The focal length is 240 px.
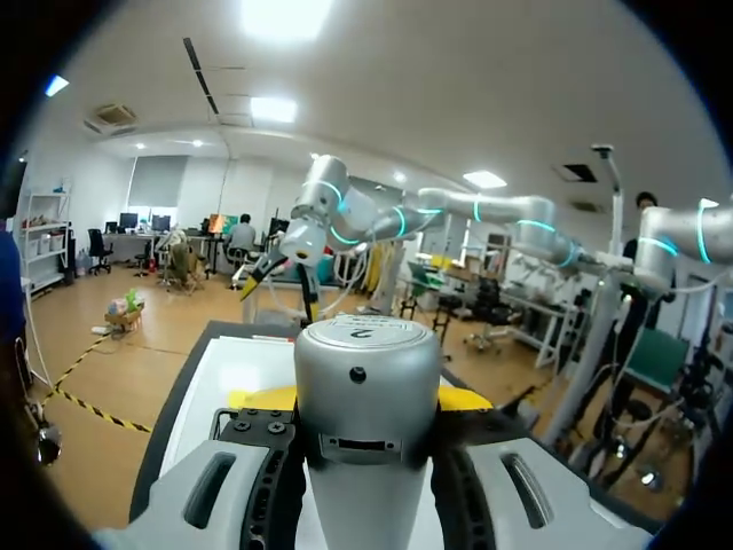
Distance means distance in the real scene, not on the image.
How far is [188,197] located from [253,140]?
1848mm

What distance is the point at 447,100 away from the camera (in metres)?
1.85

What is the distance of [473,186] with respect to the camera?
4327 mm

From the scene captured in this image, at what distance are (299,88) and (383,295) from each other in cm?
250.0

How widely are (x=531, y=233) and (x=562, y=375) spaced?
2.69m

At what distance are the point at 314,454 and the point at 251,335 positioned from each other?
2.120 feet

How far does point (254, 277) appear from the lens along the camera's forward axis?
0.42 metres

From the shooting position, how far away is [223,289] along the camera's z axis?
335.8 cm

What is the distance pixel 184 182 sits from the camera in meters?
3.49

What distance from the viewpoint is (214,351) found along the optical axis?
484 millimetres

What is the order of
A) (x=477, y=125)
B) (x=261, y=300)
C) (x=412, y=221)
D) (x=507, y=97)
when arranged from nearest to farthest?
(x=412, y=221) < (x=507, y=97) < (x=477, y=125) < (x=261, y=300)

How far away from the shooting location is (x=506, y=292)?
318.9 cm

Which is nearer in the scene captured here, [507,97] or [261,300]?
[507,97]

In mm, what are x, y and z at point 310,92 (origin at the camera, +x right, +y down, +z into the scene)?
(-691, -2149, 2030)

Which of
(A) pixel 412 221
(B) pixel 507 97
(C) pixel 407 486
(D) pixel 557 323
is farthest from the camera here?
(D) pixel 557 323

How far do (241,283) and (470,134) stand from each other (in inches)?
115.96

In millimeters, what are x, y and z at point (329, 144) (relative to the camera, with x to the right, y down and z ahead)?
(-708, -2273, 3467)

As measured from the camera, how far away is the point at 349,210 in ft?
1.81

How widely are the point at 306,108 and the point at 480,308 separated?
11.591ft

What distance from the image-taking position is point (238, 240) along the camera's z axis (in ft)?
11.22

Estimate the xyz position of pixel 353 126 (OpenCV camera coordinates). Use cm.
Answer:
(-26.9, -220.4, 288.6)

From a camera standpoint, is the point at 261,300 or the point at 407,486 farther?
the point at 261,300
